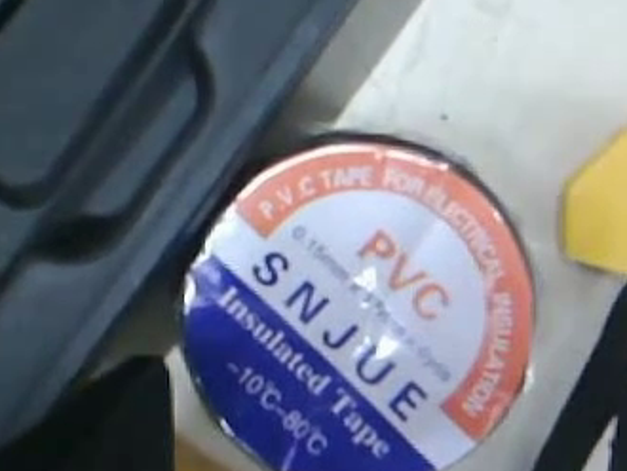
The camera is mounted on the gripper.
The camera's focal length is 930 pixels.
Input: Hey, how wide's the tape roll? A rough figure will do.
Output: Approximately 0.05 meters.
